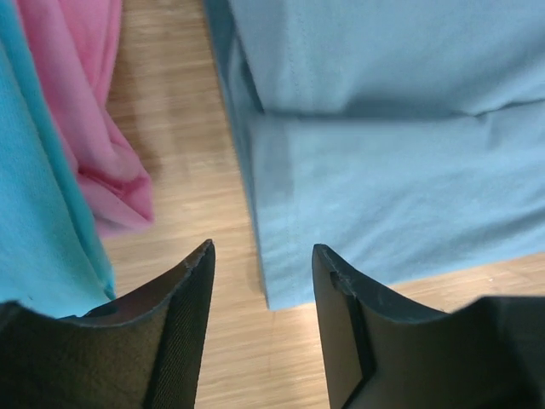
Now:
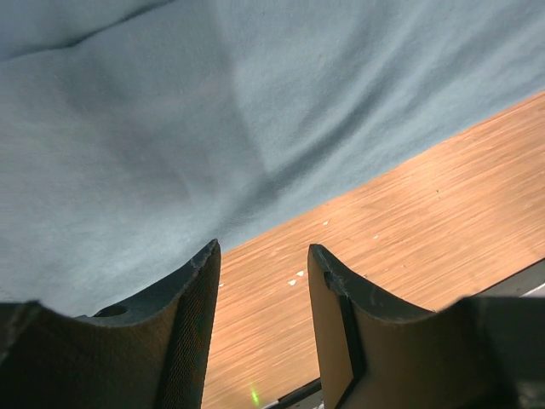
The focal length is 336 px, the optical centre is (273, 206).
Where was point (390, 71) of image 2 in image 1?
out of view
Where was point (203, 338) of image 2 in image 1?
on the gripper
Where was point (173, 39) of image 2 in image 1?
[491, 130]
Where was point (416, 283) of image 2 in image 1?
hidden
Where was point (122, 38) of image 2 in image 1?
[468, 124]
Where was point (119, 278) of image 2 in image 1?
hidden
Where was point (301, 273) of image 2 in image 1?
hidden
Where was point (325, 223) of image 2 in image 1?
[490, 279]
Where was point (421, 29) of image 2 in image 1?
out of view
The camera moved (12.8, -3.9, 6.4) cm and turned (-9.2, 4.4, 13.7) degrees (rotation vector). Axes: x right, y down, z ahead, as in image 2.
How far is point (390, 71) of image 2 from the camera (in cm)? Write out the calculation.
Same point in image 1: out of view, so can't triangulate
Depth by eye ≈ 16.5 cm
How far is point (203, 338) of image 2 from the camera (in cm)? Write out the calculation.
Same point in image 1: it moves with the camera, so can't triangulate
Depth by eye ≈ 10.6 cm
